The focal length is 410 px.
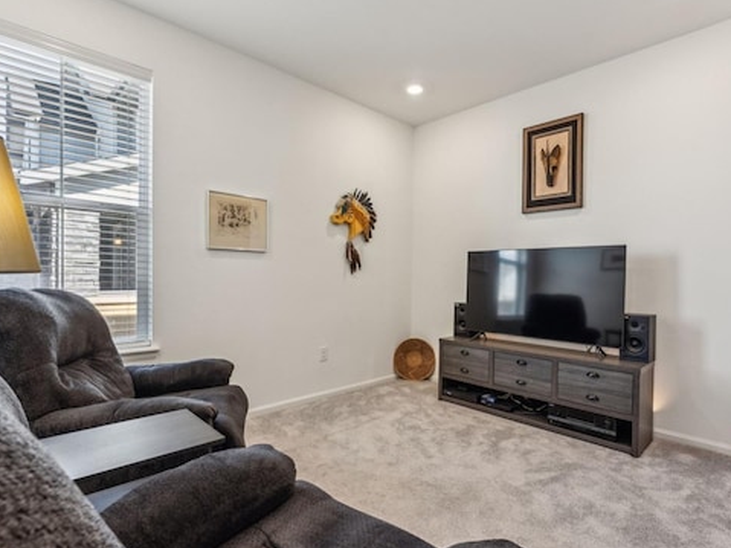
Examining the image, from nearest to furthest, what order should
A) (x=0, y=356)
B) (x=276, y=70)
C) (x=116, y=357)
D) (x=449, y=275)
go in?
(x=0, y=356) < (x=116, y=357) < (x=276, y=70) < (x=449, y=275)

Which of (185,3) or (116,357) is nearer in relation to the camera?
(116,357)

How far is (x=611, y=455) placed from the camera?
2.36m

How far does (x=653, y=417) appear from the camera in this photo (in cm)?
266

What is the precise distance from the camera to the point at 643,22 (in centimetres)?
250

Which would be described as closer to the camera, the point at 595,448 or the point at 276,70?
the point at 595,448

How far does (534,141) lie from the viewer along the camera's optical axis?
10.9 ft

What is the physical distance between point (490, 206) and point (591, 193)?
2.78 ft

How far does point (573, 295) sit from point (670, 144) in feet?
3.90

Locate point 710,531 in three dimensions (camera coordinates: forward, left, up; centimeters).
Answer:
(164, -146, -109)

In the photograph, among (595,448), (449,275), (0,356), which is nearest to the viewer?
(0,356)

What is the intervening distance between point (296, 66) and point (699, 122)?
281 cm

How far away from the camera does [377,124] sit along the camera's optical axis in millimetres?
3984

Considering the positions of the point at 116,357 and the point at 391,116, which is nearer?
the point at 116,357

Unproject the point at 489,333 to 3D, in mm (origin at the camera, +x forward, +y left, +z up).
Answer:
(3432, -1055, -508)

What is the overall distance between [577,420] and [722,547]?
44.9 inches

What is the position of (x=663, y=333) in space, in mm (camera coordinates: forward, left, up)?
(2669, -2014, -404)

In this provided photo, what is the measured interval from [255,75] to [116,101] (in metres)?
0.98

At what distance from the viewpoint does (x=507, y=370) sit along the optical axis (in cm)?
302

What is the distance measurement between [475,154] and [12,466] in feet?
12.7

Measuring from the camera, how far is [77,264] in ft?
7.95

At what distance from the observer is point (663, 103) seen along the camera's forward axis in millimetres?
2710

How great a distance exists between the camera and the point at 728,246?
2.42 meters
